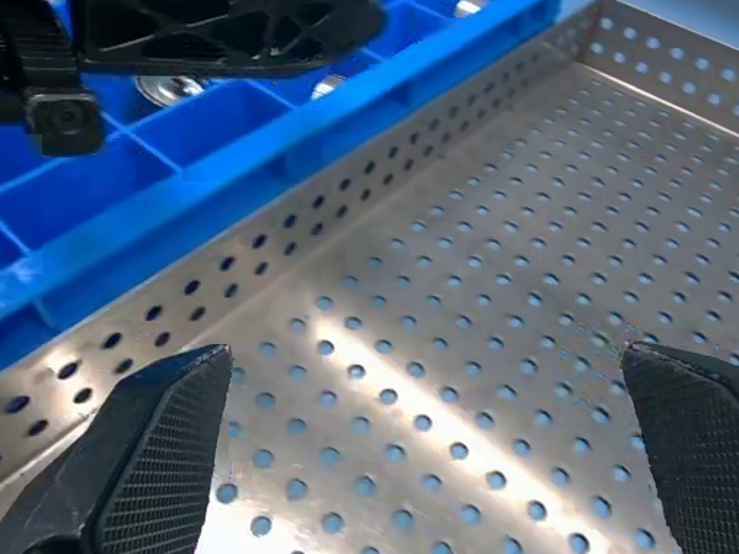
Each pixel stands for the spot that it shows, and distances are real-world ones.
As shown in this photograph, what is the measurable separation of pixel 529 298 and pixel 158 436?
0.688 ft

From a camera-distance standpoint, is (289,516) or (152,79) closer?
(289,516)

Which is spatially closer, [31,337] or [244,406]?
[31,337]

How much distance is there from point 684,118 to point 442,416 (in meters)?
0.270

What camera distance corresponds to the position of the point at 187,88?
0.271m

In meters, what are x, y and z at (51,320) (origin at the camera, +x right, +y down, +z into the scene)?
(-0.094, 0.013, 0.168)

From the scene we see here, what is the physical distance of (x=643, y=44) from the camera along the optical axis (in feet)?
1.225

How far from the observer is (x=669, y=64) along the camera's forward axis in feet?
1.203

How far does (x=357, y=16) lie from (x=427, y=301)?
0.446ft

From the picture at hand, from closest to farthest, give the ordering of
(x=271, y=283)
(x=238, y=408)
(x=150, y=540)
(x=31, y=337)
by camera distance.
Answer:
(x=150, y=540) < (x=31, y=337) < (x=238, y=408) < (x=271, y=283)

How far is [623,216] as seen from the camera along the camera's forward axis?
11.57 inches

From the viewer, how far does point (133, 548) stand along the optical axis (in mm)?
62

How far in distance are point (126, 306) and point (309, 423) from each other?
2.89 inches

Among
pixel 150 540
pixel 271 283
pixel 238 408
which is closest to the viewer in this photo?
pixel 150 540

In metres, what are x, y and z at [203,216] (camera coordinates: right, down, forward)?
(-0.057, -0.021, 0.197)

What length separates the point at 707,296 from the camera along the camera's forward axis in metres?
0.263

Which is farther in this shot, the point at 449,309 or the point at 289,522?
the point at 449,309

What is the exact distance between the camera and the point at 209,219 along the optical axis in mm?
200

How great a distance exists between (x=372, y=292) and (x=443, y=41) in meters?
0.126

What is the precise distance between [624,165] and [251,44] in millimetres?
259

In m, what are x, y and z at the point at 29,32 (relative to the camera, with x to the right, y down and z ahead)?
(-0.060, -0.043, 0.102)

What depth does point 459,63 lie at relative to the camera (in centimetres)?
28.8

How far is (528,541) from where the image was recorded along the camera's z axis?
7.29 inches
